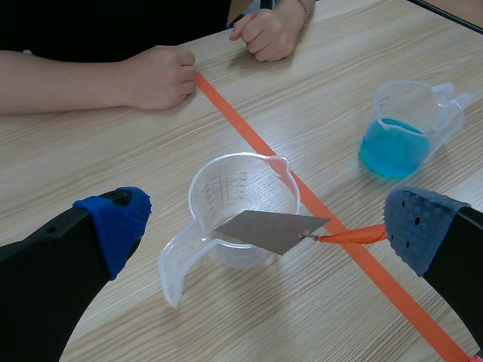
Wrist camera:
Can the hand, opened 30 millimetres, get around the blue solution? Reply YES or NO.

NO

